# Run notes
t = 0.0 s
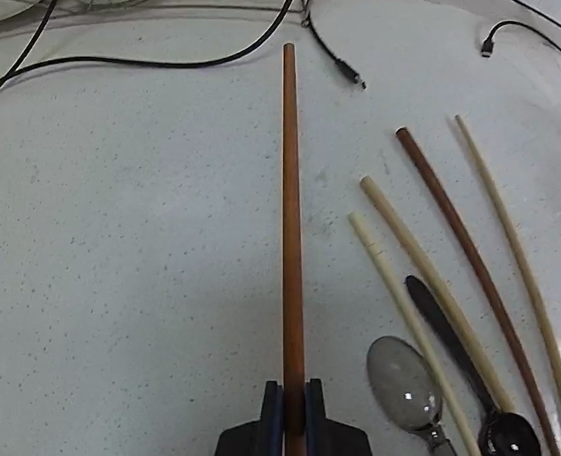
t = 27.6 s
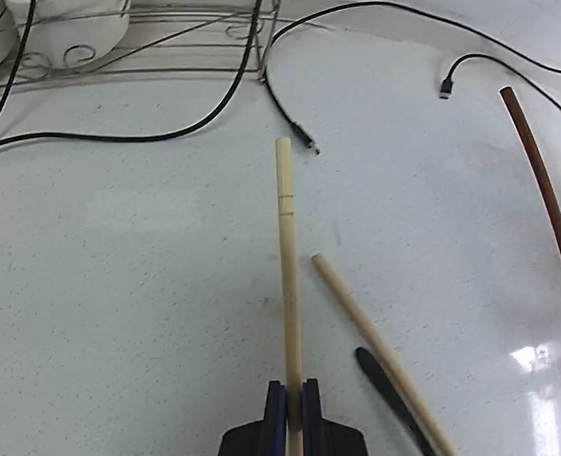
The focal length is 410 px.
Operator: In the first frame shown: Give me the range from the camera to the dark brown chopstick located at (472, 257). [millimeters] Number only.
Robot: 224
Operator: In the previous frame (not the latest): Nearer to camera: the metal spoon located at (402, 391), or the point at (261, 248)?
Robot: metal spoon located at (402, 391)
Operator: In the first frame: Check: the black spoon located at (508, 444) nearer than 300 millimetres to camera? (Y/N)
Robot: Y
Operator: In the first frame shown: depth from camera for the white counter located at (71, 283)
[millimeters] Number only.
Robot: 187
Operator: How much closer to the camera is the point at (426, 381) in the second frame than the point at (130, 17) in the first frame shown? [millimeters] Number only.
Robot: 39
